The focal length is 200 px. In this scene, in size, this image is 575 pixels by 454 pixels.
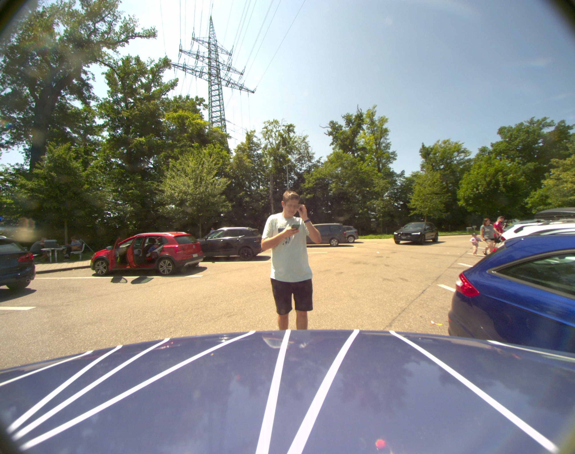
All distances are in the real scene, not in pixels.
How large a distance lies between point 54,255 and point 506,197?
3902cm

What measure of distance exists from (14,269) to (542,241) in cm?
1141

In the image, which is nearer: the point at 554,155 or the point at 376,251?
the point at 376,251

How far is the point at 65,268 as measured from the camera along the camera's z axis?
8.99m

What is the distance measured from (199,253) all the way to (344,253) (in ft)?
25.6

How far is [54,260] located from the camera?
32.3 ft

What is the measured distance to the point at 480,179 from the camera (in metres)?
24.4

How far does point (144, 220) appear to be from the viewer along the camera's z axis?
2016cm

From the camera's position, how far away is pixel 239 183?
23.8 meters

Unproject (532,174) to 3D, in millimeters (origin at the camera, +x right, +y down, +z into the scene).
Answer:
(52576, -11743, 43606)

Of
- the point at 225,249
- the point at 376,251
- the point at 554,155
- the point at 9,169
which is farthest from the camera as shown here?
the point at 554,155

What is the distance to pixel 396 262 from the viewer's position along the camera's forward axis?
28.4 ft

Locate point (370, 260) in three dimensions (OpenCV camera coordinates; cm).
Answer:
(384, 144, 942)

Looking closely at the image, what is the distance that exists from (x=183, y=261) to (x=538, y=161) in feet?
231

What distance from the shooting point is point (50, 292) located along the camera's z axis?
5.83 metres

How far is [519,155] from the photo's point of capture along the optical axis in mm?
49038

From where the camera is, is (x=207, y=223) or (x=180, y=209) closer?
(x=180, y=209)

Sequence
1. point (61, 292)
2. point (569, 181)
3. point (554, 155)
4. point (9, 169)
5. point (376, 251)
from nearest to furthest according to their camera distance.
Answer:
point (61, 292) → point (376, 251) → point (569, 181) → point (9, 169) → point (554, 155)

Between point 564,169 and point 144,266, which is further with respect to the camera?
point 564,169

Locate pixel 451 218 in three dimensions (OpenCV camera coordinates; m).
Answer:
(29.21, -1.97, 36.17)

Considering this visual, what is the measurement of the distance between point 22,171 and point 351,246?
2920cm

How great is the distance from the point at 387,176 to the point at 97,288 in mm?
37252

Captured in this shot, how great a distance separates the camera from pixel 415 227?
53.4ft
